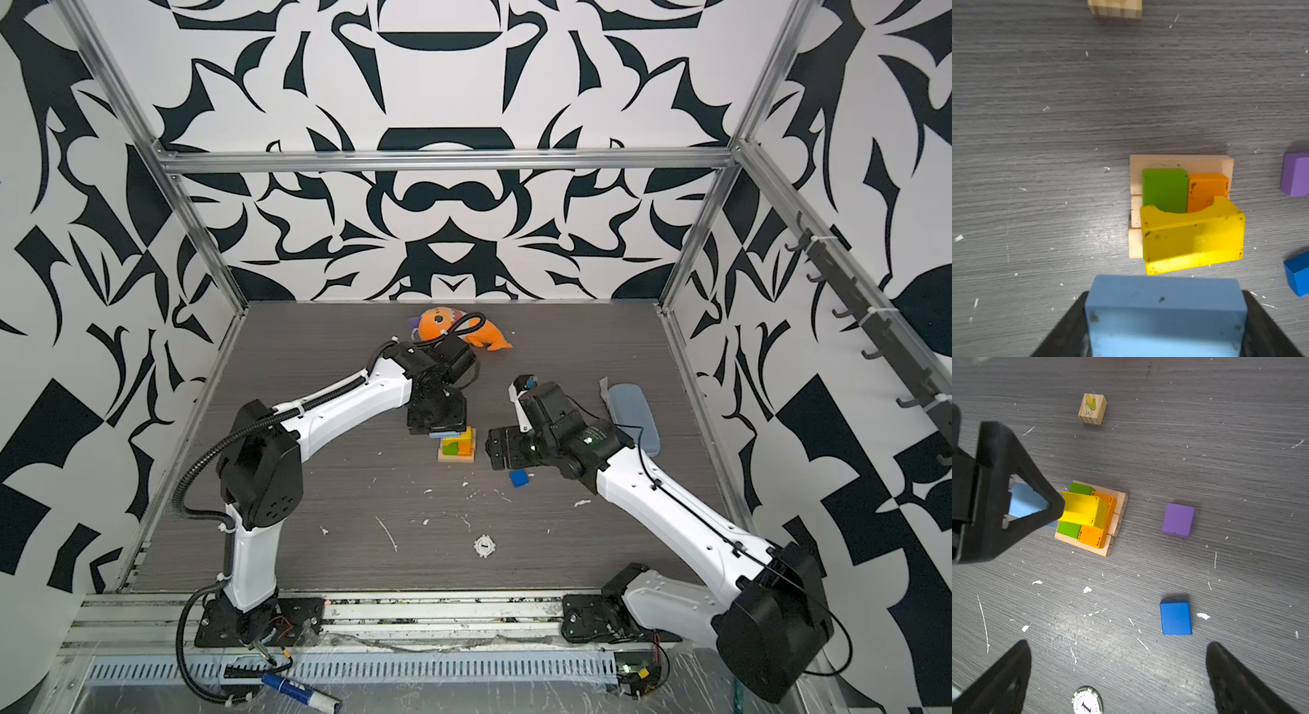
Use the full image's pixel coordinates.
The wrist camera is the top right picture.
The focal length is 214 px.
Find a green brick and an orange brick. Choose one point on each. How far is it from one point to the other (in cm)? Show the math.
Green brick: pixel (1164, 190), depth ≈ 13.9 cm
Orange brick: pixel (1207, 192), depth ≈ 14.4 cm
Difference in the image plane ≈ 2.9 cm
Depth difference = 14.4 - 13.9 = 0.5 cm
Distance = sqrt(difference in the image plane^2 + depth difference^2) = sqrt(2.9^2 + 0.5^2) = 2.9 cm
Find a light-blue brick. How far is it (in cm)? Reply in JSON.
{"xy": [1166, 318], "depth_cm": 7.5}
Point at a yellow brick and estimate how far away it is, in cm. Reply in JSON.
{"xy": [1194, 241], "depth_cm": 12.2}
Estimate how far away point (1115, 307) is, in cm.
7.6
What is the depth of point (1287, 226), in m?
0.198
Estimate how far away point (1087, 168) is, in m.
0.157
